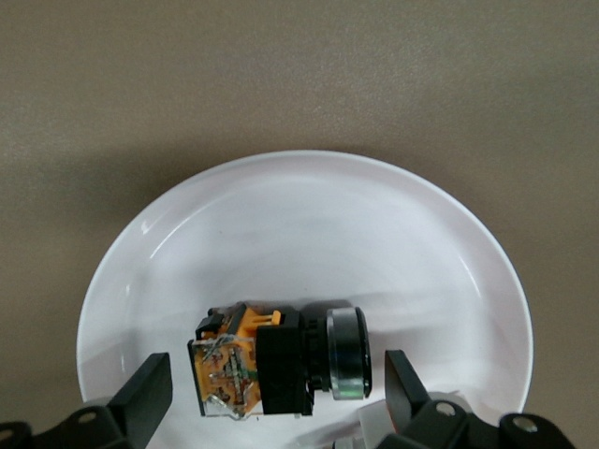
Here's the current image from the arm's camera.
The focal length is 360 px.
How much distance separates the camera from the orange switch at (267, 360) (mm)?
around 135 mm
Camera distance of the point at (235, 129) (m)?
around 0.143 m
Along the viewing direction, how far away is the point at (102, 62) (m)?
around 0.136 m
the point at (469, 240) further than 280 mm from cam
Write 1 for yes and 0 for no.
0
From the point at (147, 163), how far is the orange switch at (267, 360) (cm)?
around 9.1 cm
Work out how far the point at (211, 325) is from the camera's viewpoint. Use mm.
around 145 mm
